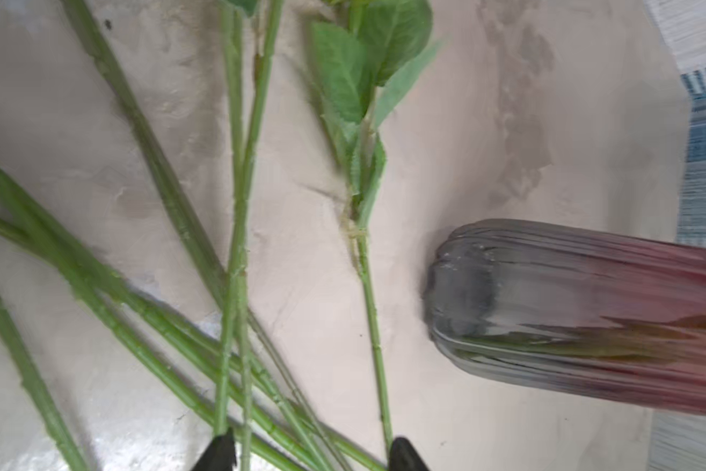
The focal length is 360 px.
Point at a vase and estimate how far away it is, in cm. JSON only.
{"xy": [598, 310], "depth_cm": 18.2}
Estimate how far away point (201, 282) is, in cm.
16.9
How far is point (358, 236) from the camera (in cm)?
21.5
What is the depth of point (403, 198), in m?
0.24
